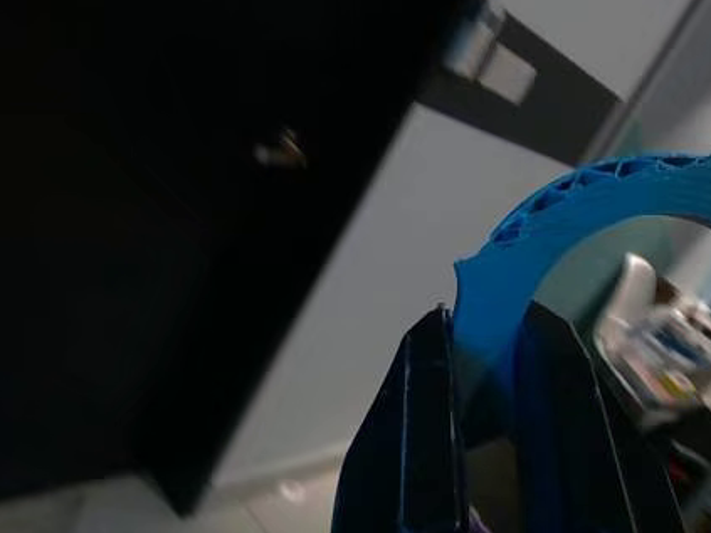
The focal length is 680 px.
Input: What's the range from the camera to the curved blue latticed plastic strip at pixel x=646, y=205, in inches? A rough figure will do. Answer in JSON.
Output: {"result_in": 4}
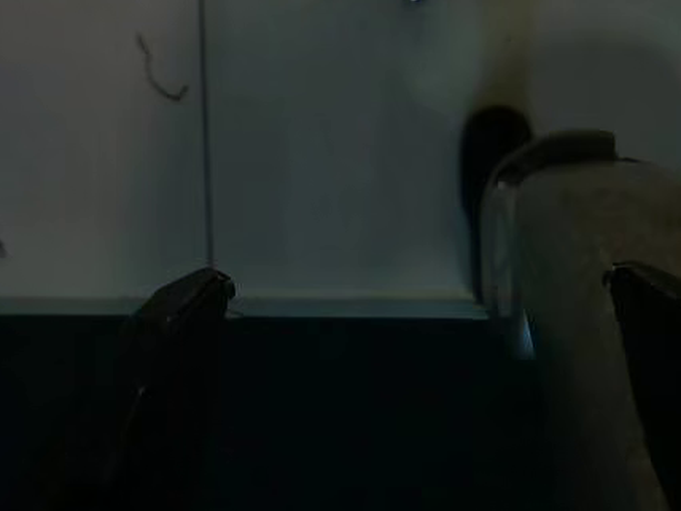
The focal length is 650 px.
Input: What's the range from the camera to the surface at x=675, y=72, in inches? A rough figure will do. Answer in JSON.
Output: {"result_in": 23}
